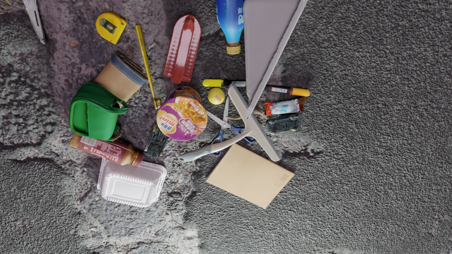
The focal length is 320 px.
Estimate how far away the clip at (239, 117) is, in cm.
80.0
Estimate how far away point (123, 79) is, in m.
0.73
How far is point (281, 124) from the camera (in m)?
0.81
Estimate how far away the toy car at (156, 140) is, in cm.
82.6
